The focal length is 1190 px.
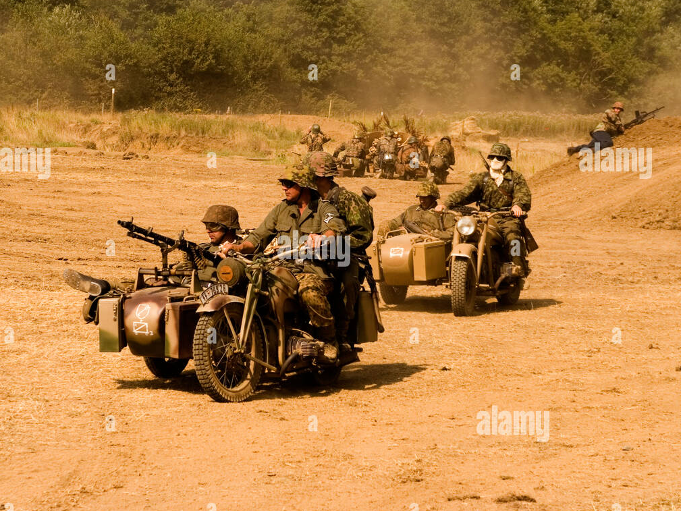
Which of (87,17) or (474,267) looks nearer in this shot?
(474,267)

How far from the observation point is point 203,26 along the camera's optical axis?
213 feet

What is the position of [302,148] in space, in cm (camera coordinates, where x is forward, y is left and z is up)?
(3543, 115, 318)

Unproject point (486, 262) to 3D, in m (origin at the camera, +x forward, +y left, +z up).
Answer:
(14.62, -1.80, -0.08)

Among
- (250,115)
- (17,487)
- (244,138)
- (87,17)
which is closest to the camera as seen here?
(17,487)

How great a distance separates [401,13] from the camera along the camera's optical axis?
78771mm

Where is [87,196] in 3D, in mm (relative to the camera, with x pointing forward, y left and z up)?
(24497, 5243, 1231)

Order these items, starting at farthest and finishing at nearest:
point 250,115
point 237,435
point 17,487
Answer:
point 250,115 > point 237,435 > point 17,487

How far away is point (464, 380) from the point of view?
1071cm

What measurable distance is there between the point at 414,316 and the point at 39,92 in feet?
155

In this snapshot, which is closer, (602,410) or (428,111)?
(602,410)

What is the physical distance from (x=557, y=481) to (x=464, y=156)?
33.6 metres

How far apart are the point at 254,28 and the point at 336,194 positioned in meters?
63.8

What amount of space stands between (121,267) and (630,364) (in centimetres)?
829

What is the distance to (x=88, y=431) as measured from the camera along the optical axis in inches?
332

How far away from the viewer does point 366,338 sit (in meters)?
10.4

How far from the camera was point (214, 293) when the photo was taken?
9195 millimetres

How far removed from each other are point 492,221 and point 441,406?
551 centimetres

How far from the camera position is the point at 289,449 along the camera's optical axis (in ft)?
26.6

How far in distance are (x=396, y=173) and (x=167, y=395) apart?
24.9 meters

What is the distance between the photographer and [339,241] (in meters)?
9.90

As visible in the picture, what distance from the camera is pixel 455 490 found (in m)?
7.27

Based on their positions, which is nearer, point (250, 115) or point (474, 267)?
point (474, 267)
